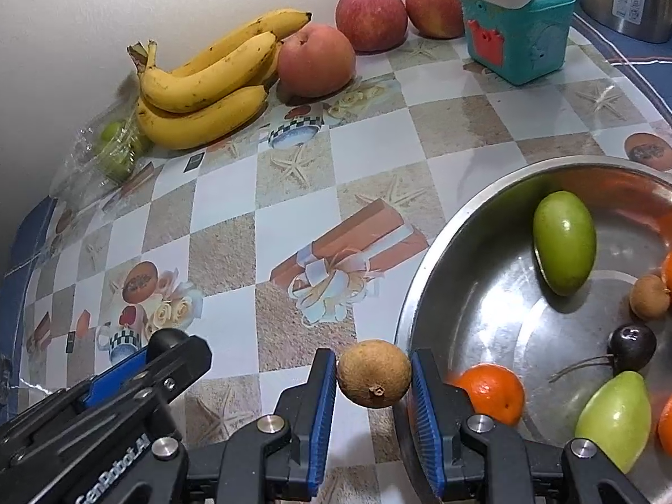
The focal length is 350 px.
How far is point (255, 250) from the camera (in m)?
0.24
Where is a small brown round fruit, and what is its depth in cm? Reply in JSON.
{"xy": [372, 370], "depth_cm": 11.4}
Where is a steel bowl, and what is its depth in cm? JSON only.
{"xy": [479, 300], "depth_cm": 18.4}
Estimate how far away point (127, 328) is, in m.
0.25
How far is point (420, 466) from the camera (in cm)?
13.3
